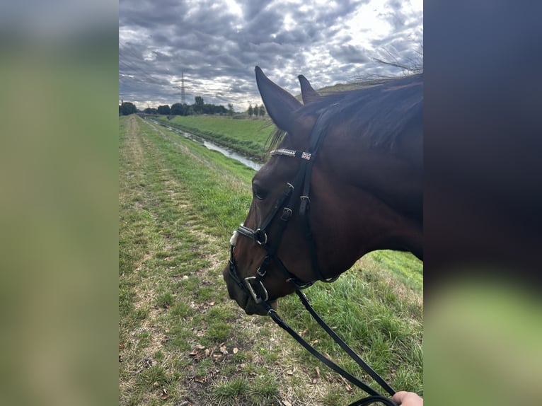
<question>Let me know whether the dark bay horse exceeds 41 centimeters in width.</question>
<answer>yes</answer>
<question>The bridle at x=286, y=215 — real length? Give it in centimetres.</question>
<answer>Around 61.0 centimeters, longest side.</answer>
